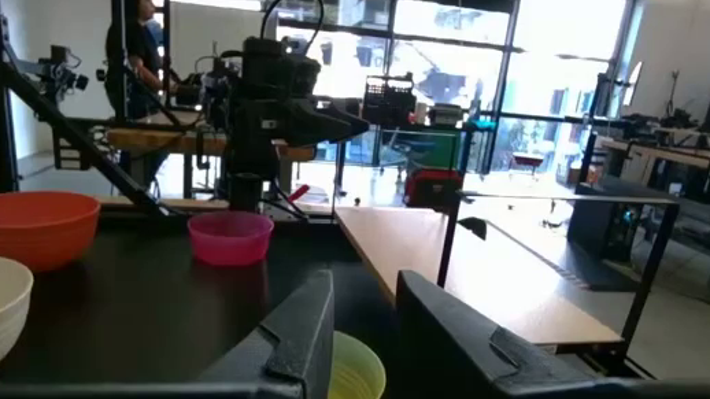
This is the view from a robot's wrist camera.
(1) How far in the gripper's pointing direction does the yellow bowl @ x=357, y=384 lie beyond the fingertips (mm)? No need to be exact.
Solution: Around 177 millimetres to go.
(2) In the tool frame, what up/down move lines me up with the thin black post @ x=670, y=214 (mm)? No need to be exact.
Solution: It's 73 millimetres down.
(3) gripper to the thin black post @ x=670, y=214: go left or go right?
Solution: The thin black post @ x=670, y=214? right.
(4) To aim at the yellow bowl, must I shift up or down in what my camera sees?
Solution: Down in the wrist-cam view.
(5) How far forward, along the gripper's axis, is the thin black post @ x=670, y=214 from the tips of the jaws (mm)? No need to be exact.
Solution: About 266 millimetres along the axis.
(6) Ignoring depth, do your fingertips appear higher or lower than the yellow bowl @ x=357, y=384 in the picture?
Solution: In the picture, the fingertips appear higher than the yellow bowl @ x=357, y=384.
